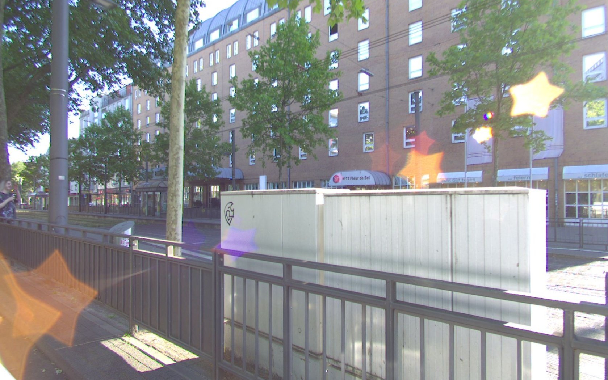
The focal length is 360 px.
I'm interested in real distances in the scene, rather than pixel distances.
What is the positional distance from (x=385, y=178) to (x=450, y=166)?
5.03 meters

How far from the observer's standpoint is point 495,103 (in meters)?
13.4

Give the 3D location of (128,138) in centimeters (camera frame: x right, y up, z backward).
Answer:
(-1951, 551, -3914)

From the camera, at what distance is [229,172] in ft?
81.7

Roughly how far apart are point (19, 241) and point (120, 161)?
34995 mm

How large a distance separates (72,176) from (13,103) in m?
24.3

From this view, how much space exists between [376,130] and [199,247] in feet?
75.0

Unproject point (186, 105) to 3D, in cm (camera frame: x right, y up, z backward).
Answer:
(-143, 100, -432)

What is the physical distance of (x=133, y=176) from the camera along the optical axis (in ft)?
131

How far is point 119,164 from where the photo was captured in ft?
125

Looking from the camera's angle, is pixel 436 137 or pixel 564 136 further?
pixel 436 137

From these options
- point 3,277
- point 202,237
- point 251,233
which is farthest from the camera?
point 251,233

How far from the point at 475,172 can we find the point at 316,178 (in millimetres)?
14674

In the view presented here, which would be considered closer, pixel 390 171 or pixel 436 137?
pixel 436 137

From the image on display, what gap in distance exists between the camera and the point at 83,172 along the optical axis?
42.6m

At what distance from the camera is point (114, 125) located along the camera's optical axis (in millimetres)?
37646

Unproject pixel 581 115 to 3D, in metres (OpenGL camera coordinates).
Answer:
(17.05, 4.47, -23.29)

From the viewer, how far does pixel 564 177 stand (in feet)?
77.2

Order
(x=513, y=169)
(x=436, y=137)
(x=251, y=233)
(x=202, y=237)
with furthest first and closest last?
(x=436, y=137) > (x=513, y=169) > (x=251, y=233) > (x=202, y=237)

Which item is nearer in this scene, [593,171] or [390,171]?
[593,171]

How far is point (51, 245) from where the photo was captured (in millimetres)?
5374

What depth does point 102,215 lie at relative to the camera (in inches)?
1517

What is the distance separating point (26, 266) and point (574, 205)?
27814 mm
